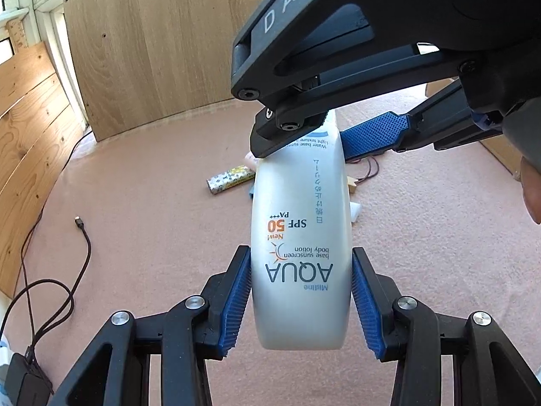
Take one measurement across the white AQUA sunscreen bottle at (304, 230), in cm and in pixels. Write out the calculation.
Real size: about 4.3 cm
Edge pixels: (251, 230), (351, 230)
Size in the image = 351 - 251 = 100 px
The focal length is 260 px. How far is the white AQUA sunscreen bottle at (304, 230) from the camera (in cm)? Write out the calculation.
Distance from the camera = focal length * real size / size in the image = 260 * 4.3 / 100 = 11.2 cm
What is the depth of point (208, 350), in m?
0.060
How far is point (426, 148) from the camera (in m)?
0.331
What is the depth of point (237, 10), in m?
0.398
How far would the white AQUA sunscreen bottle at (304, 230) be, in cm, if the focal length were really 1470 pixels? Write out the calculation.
Distance from the camera = focal length * real size / size in the image = 1470 * 4.3 / 100 = 63.2 cm
